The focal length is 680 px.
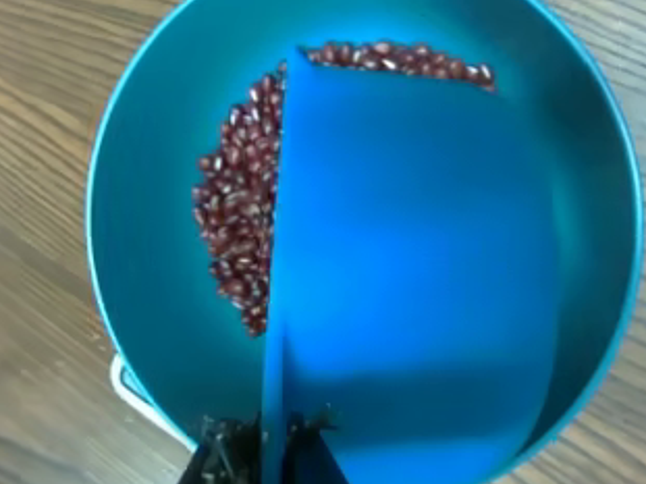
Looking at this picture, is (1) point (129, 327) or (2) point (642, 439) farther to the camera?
(2) point (642, 439)

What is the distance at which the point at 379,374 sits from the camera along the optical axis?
105 mm

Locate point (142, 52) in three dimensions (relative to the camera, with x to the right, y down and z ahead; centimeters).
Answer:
(-5.7, -6.0, 20.7)

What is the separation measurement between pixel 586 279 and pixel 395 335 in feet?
0.374

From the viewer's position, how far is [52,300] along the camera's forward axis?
1.137 ft

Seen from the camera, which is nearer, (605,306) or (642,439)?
(605,306)

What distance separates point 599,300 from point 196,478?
0.479ft

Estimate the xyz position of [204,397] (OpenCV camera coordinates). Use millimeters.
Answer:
(-41, 53, 230)

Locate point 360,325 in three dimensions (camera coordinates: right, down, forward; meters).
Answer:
(0.006, 0.012, 0.104)

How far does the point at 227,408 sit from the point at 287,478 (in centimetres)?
16.0

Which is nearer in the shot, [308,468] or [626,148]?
[308,468]

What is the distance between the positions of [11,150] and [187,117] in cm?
15.9

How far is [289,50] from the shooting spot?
243 millimetres

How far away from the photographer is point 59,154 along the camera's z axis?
0.339 meters

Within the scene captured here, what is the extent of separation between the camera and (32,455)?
359 millimetres

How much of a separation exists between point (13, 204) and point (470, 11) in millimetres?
261

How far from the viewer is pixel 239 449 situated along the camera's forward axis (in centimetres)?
8.0

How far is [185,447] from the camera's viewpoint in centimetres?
33.0

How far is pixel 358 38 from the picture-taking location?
23.9 centimetres

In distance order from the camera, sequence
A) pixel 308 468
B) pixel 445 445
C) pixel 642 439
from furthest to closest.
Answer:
pixel 642 439 → pixel 445 445 → pixel 308 468

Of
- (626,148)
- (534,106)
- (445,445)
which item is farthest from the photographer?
(534,106)

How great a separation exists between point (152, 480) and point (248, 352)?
0.126 m

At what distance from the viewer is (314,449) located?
0.266 ft
